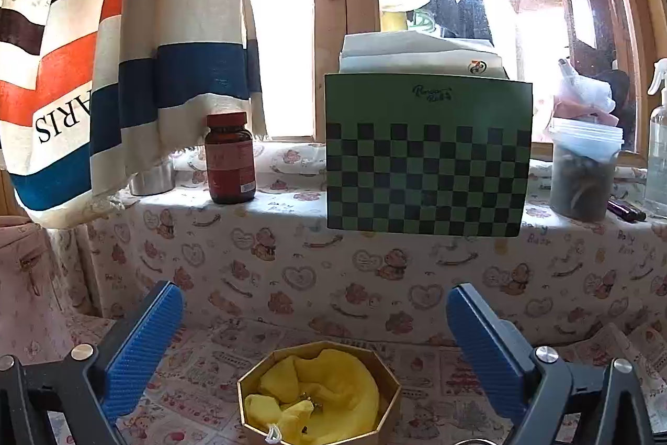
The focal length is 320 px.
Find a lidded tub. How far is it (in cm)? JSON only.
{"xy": [581, 171], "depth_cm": 25.0}
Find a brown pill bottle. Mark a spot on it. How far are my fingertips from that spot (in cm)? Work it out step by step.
Where the fingertips would meet: at (311, 276), depth: about 13.1 cm
Brown pill bottle: at (230, 156), depth: about 34.6 cm
Ahead = object depth - fingertip depth = 34.6 - 13.1 = 21.5 cm
Right of the fingertips: about -9.0 cm
Down from the fingertips: about -7.4 cm
Total distance = sqrt(ahead^2 + right^2 + down^2) = sqrt(21.5^2 + (-9.0)^2 + (-7.4)^2) = 24.5 cm
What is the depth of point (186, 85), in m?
0.298
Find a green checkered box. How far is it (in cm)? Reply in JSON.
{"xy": [428, 156], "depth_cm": 24.2}
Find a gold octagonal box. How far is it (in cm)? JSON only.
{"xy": [319, 444], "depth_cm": 16.8}
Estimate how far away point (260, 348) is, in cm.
31.8
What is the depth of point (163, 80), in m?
0.286
